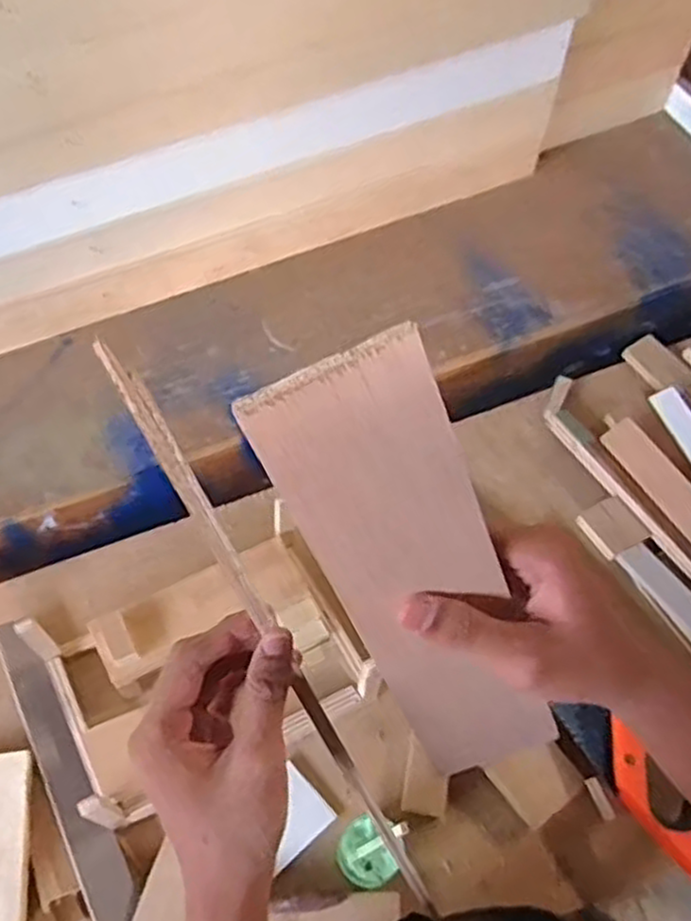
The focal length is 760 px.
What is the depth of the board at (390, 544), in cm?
34.7
